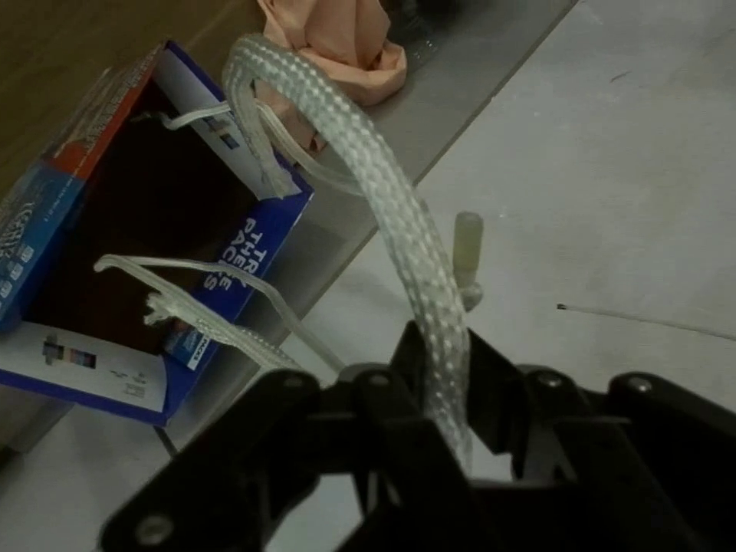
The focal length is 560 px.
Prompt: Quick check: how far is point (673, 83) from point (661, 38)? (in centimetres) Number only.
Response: 6.9

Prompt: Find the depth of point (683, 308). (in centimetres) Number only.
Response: 32.1

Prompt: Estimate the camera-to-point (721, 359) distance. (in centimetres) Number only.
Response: 29.2

